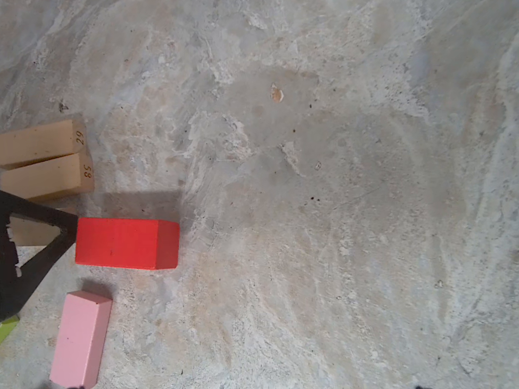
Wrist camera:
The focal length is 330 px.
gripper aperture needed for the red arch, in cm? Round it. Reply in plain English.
A grasp on the red arch requires a jaw opening of about 3 cm.

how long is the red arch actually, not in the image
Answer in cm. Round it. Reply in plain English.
End to end, the red arch spans about 7 cm.

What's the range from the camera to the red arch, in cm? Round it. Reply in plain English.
The red arch is at a depth of 21 cm.

